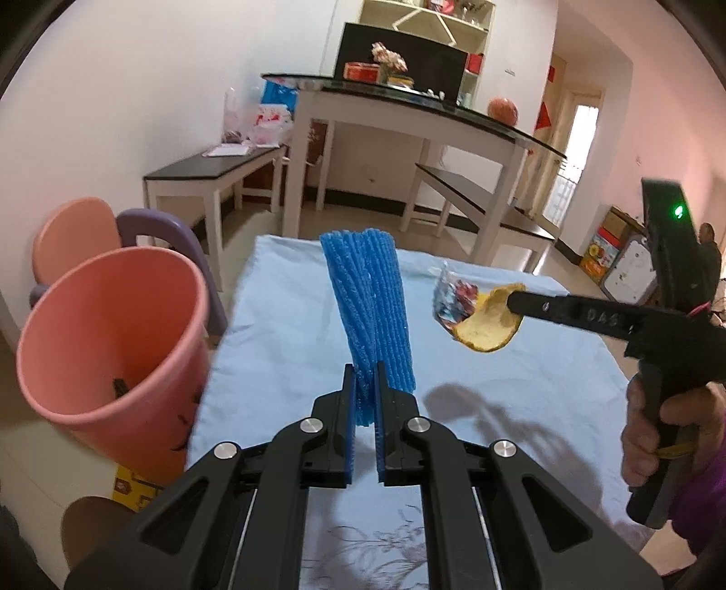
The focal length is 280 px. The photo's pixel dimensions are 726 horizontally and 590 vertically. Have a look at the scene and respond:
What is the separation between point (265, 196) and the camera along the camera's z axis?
1617 millimetres

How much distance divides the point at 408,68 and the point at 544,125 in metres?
2.44

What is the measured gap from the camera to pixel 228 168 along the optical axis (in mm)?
784

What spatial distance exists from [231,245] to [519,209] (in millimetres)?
3268

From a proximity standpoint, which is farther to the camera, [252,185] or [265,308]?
[252,185]

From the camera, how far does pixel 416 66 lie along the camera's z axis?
1092 millimetres

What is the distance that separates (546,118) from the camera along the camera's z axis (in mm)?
2274

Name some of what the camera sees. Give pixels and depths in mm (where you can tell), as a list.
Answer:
- blue tablecloth (282, 363): 210 mm
- pink bin (109, 345)
- blue foam net sleeve (368, 313)
- glass-topped white table (409, 114)

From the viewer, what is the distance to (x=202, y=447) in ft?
0.45

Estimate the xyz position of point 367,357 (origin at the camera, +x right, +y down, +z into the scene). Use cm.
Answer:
(0.2, 2.5, 11.7)

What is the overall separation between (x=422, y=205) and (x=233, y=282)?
141.2 cm

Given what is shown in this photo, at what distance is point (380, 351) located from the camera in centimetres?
12.6

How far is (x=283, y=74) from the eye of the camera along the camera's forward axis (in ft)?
1.33

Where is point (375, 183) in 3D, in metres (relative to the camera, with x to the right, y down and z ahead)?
(0.083, -0.800, 1.804)

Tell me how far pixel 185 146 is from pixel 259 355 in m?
1.17

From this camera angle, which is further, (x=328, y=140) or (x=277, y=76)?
(x=328, y=140)

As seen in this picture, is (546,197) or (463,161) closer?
(463,161)

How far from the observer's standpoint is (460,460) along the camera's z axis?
0.204 ft
